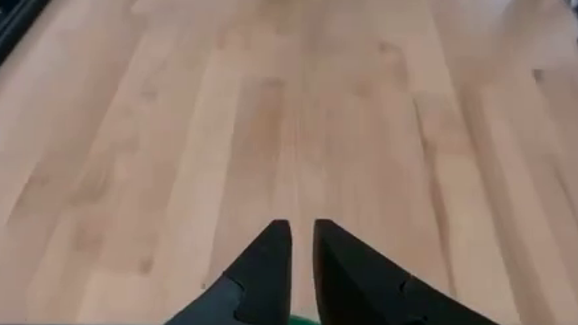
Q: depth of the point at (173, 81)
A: about 48.8 centimetres
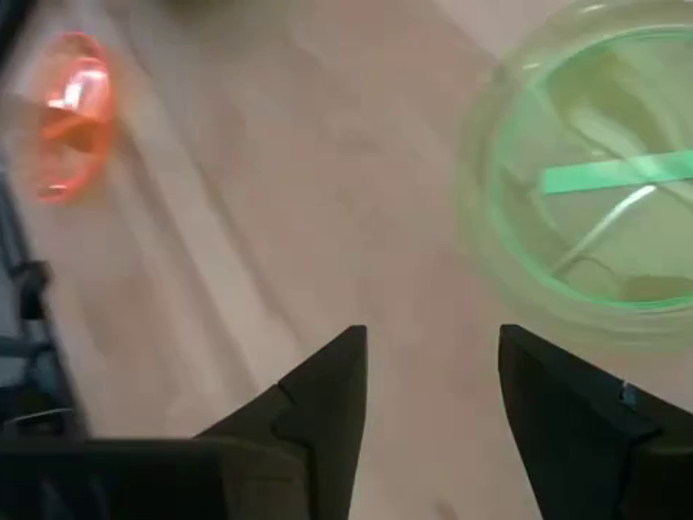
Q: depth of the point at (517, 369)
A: about 9.0 centimetres
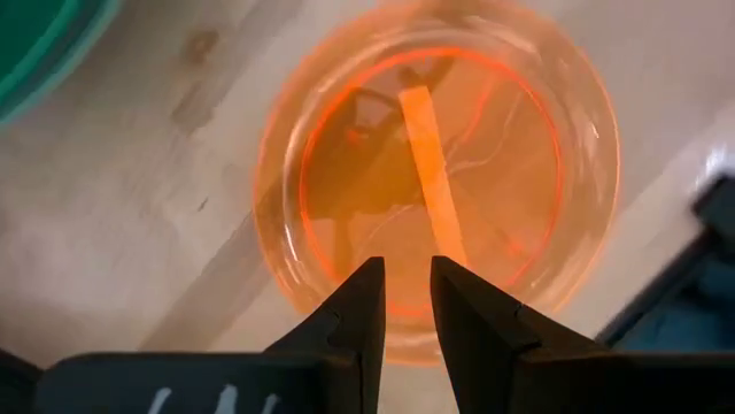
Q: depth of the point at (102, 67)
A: about 13.6 centimetres
